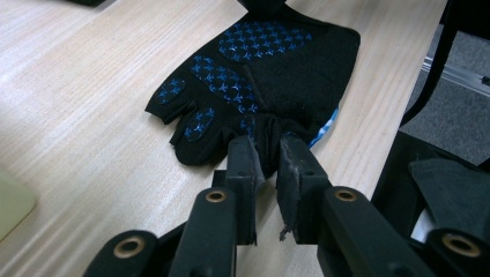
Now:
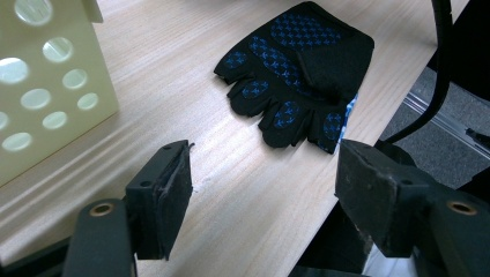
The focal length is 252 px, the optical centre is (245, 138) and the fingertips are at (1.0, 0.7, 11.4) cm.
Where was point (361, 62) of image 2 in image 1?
[338, 67]
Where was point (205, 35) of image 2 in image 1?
[144, 68]
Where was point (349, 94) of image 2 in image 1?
[324, 113]
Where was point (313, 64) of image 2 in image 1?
[268, 79]
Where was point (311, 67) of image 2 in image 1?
[264, 85]
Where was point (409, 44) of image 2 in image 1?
[406, 19]
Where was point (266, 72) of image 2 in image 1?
[212, 98]
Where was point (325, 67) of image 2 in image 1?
[284, 82]
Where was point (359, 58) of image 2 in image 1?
[336, 61]
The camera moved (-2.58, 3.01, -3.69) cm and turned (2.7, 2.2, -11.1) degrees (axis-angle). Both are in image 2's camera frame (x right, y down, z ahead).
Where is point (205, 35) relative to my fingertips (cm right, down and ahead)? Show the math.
Match in image 1: (144, 68)
Lens distortion: small
Corrected for the turn = (144, 68) rotated by (-2.7, -2.2, 11.1) degrees = (148, 61)
Parallax in x = 148 - 205 = -57 px
Pixels from centre = 148 - 245 = -97 px
Depth = (focal length * move right - pixels from centre * move ahead) / parallax = (252 * (-2.58) - (-97) * (-3.69)) / (-57) = (-650.16 - 357.93) / (-57) = -1008.09 / (-57) = 17.7 cm
Right of the camera = (x - centre x) * depth / focal length = (205 - 245) * 17.7 / 252 = -2.8 cm
Down from the camera = (y - centre y) * depth / focal length = (35 - 138) * 17.7 / 252 = -7.2 cm
From the fingertips = (right, down, depth) - fingertips = (-2.8, -7.2, 17.7) - (1.0, 0.7, 11.4) = (-3.8, -7.9, 6.3) cm
Is that point where the fingertips would close? no
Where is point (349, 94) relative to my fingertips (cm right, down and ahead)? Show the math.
Match in image 1: (324, 113)
Lens distortion: small
Corrected for the turn = (324, 113) rotated by (-2.7, -2.2, 11.1) degrees = (316, 140)
Parallax in y = 140 - 94 = 46 px
Pixels from centre = 140 - 138 = 2 px
Depth = (focal length * move down - pixels from centre * move ahead) / parallax = (252 * 3.01 - 2 * (-3.69)) / 46 = (758.52 - (-7.38)) / 46 = 765.9 / 46 = 16.6 cm
Right of the camera = (x - centre x) * depth / focal length = (349 - 245) * 16.6 / 252 = 6.9 cm
Down from the camera = (y - centre y) * depth / focal length = (94 - 138) * 16.6 / 252 = -2.9 cm
From the fingertips = (right, down, depth) - fingertips = (6.9, -2.9, 16.6) - (1.0, 0.7, 11.4) = (5.9, -3.6, 5.2) cm
Is that point where the fingertips would close? no
